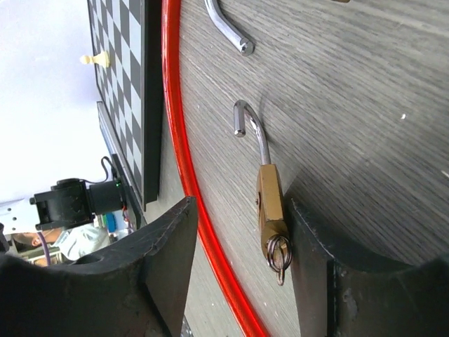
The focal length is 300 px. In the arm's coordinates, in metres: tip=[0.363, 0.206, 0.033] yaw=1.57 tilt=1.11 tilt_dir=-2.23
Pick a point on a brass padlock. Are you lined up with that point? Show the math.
Brass padlock: at (276, 247)
Going straight down, the gripper lands at: (256, 200)
Error right in the image ≈ 0.024 m
Error up in the image ≈ -0.013 m
Image right, in the arm's axes = (cos(yaw), sin(yaw)) = (cos(1.57), sin(1.57)) = (0.001, 1.000)
Image up, in the arm's axes = (-sin(yaw), cos(yaw)) = (-1.000, 0.001)
Move = error right · image right + error up · image up = 0.024 · (0.001, 1.000) + (-0.013) · (-1.000, 0.001) = (0.013, 0.024) m
New position = tip + move = (0.363, 0.206) + (0.013, 0.024) = (0.376, 0.230) m
Distance to move = √(0.013² + 0.024²) = 0.027 m
Lined up (within 0.02 m)? 0.027 ≥ 0.02, so no
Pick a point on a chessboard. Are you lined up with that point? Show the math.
Chessboard: at (125, 20)
Going straight down, the gripper lands at: (256, 200)
Error right in the image ≈ -0.210 m
Error up in the image ≈ 0.110 m
Image right, in the arm's axes = (cos(yaw), sin(yaw)) = (cos(1.57), sin(1.57)) = (0.001, 1.000)
Image up, in the arm's axes = (-sin(yaw), cos(yaw)) = (-1.000, 0.001)
Move = error right · image right + error up · image up = -0.210 · (0.001, 1.000) + 0.110 · (-1.000, 0.001) = (-0.110, -0.210) m
New position = tip + move = (0.363, 0.206) + (-0.110, -0.210) = (0.253, -0.004) m
Distance to move = √((-0.110)² + (-0.210)²) = 0.237 m
Lined up (within 0.02 m)? 0.237 ≥ 0.02, so no
